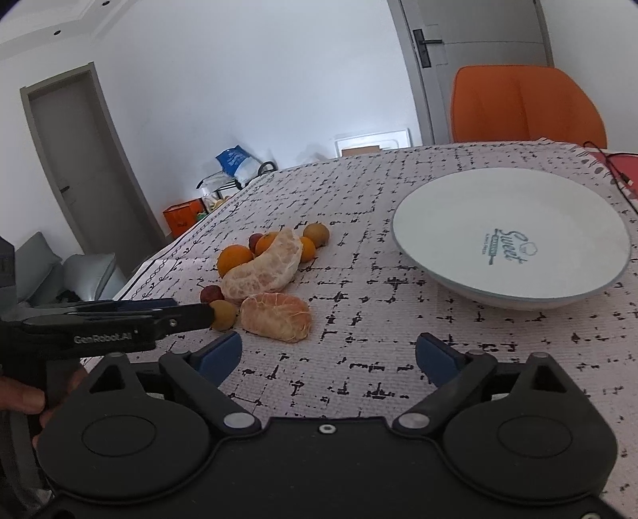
The z-distance from the camera to pixel x=473, y=54 is 1167 mm.
The camera sees pixel x=481, y=262 at a depth of 214 mm.
Pixel x=79, y=217 lies at a distance from pixel x=481, y=262 of about 2716 mm.
Ranking pixel x=106, y=237 and pixel x=383, y=284 by depth, the farther comes out as pixel x=106, y=237.
Straight-line distance, pixel x=383, y=284 to pixel x=306, y=210: 191 mm.
Measured from the camera, pixel x=306, y=210 is 388 mm away.
Between pixel x=79, y=217 and pixel x=365, y=303, the lens is nearest to pixel x=365, y=303.
A string stretched from pixel x=473, y=54 to pixel x=365, y=303 would measure 1678 mm.
